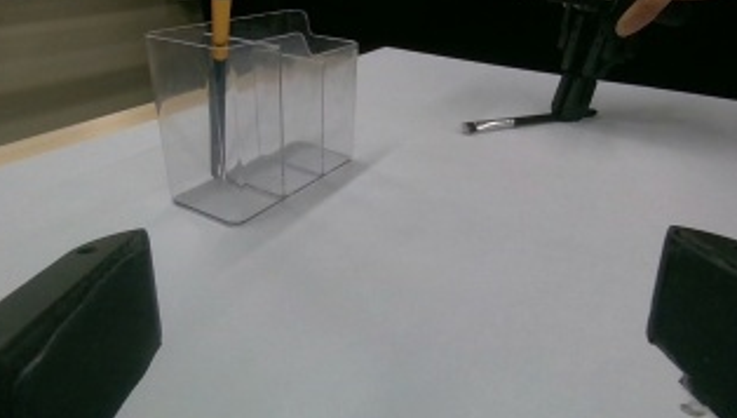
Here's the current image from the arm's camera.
Operator: what's the real distance the spot at pixel [576, 66] to the spot at pixel [73, 348]
A) 486 mm B) 237 mm
Robot: A
Operator: depth from camera for the spot at pixel [73, 348]
A) 67 mm B) 138 mm
Robot: A
Operator: Could you check which is nearer to the camera, the spot at pixel [381, 69] or the spot at pixel [292, 8]?
A) the spot at pixel [292, 8] B) the spot at pixel [381, 69]
Robot: B
Operator: closer to camera: the spot at pixel [332, 27] or the spot at pixel [531, 369]?
A) the spot at pixel [332, 27] B) the spot at pixel [531, 369]
Robot: B
Operator: How far apart are the spot at pixel [332, 27] and the spot at pixel [292, 8] in real space, point to point?
A) 136 mm B) 413 mm C) 78 mm D) 237 mm
Robot: A
Operator: Next, the distance between the spot at pixel [381, 69] and the spot at pixel [531, 369].
A) 721 mm B) 474 mm
Robot: B
